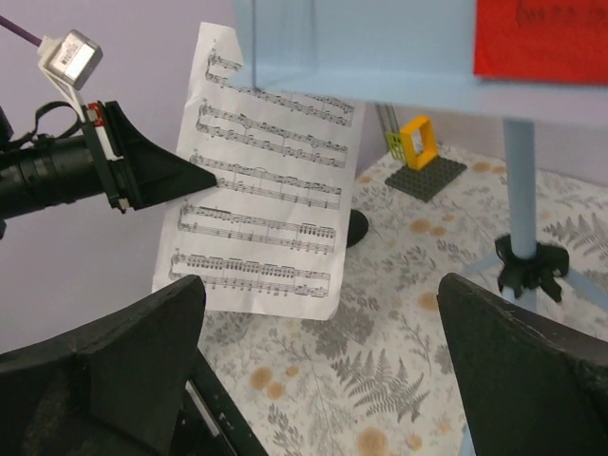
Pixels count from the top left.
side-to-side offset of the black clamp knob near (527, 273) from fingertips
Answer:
It's 16.9 cm to the right.
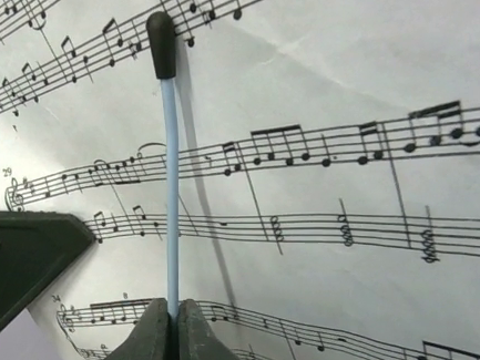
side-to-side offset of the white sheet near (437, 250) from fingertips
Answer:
It's 5.3 cm to the right.
